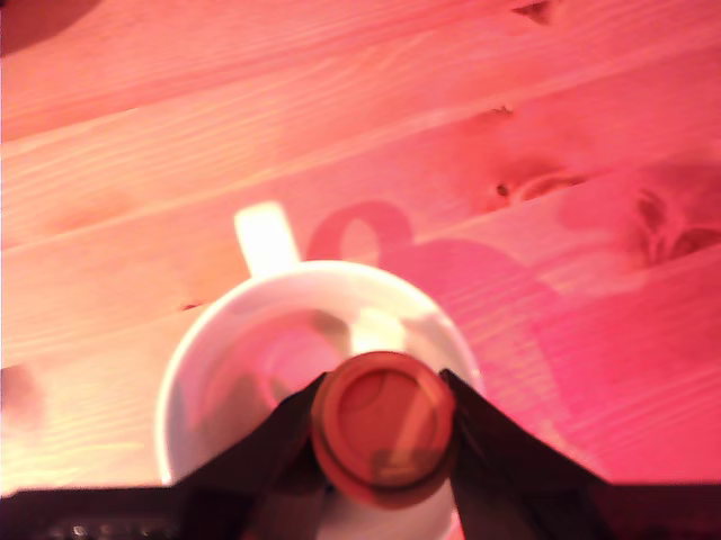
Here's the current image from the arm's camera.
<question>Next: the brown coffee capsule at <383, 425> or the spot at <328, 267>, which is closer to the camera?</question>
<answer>the brown coffee capsule at <383, 425></answer>
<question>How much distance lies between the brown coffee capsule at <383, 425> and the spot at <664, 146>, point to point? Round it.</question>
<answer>22 centimetres</answer>
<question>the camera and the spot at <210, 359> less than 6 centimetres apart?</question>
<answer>no</answer>
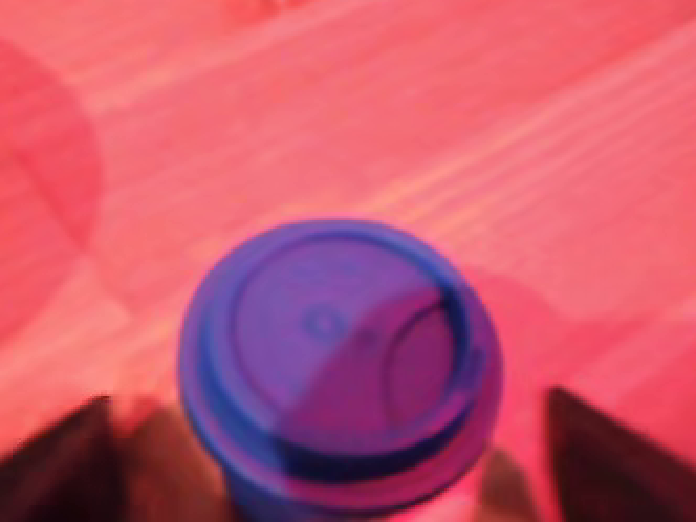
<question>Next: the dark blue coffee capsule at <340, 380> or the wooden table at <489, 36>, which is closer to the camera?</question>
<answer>the dark blue coffee capsule</answer>
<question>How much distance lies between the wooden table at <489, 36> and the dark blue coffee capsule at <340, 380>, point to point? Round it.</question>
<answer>12 centimetres</answer>
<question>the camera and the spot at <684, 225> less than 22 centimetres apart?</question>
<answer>yes</answer>
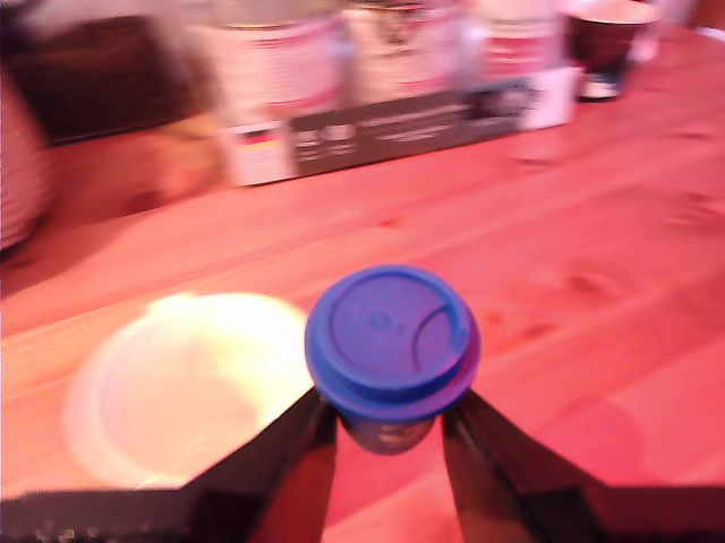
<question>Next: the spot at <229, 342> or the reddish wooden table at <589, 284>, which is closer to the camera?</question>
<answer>the spot at <229, 342></answer>
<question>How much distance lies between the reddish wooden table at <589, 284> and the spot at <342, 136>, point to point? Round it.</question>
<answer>22 centimetres</answer>
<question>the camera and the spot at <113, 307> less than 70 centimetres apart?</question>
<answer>yes</answer>
